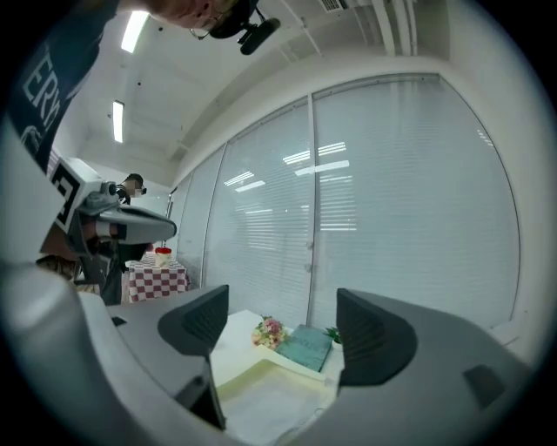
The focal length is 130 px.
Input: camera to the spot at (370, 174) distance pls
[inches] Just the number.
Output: 21
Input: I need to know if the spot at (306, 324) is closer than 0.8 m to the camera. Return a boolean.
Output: True
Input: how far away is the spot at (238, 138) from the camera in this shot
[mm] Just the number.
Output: 1325
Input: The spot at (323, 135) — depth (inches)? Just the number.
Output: 29
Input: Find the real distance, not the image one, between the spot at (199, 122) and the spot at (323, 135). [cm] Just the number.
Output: 287
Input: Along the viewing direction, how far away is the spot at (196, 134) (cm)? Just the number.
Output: 246
